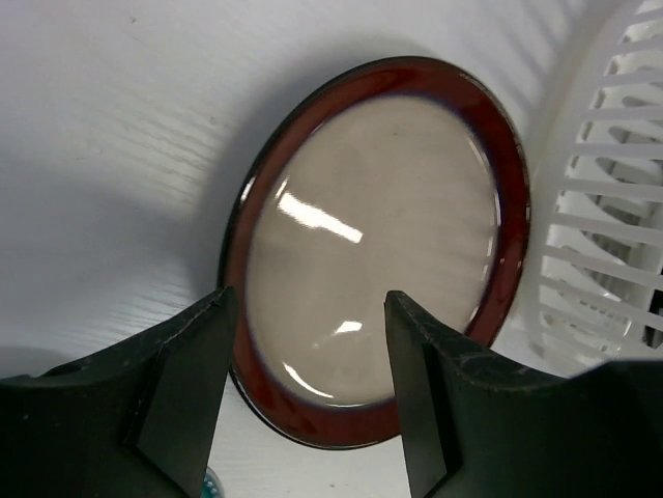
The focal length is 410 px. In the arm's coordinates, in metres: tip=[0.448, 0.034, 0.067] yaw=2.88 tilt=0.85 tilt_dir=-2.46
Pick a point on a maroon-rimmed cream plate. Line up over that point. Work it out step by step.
Maroon-rimmed cream plate: pixel (390, 186)
Where the gripper would land: (259, 271)
Gap right in the image ≈ 0.075 m
Gap up in the image ≈ 0.036 m
Image right, in the arm's axes = (cos(yaw), sin(yaw)) = (cos(2.88), sin(2.88)) = (-0.966, 0.259)
Image up, in the arm's axes = (-sin(yaw), cos(yaw)) = (-0.259, -0.966)
Move = gap right × image right + gap up × image up = 0.075 × (-0.966, 0.259) + 0.036 × (-0.259, -0.966) = (-0.082, -0.015) m
Target = tip + move = (0.448, 0.034) + (-0.082, -0.015) = (0.366, 0.019) m
Distance to move = √((-0.082)² + (-0.015)²) = 0.083 m
Lined up to begin with (within 0.02 m)? 0.083 ≥ 0.02, so no
